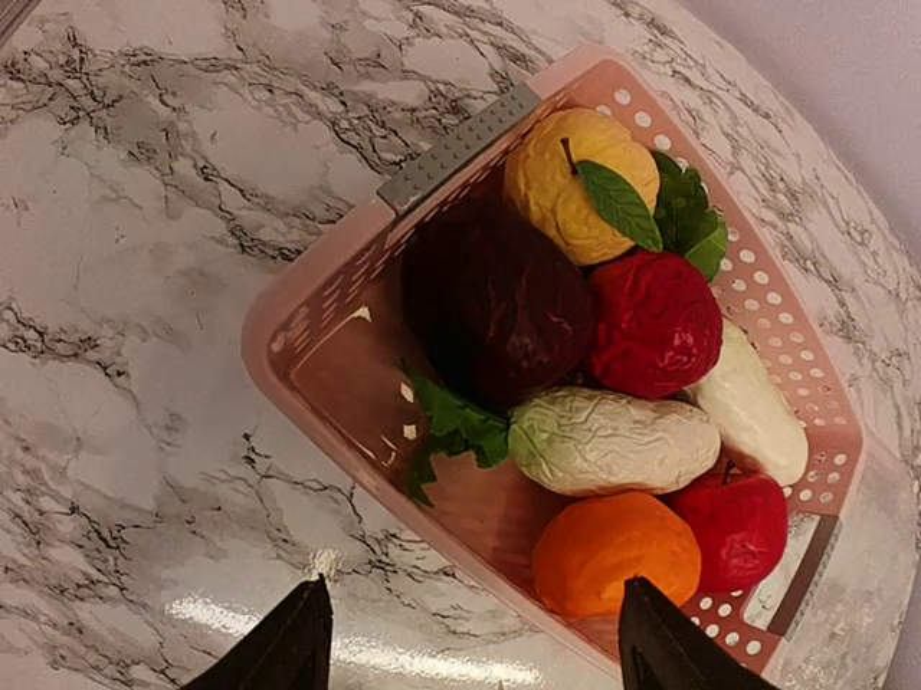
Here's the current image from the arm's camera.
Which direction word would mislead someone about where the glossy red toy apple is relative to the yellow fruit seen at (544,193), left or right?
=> Left.
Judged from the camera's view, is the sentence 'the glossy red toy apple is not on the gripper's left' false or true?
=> True.
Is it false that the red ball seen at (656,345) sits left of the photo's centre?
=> Yes.
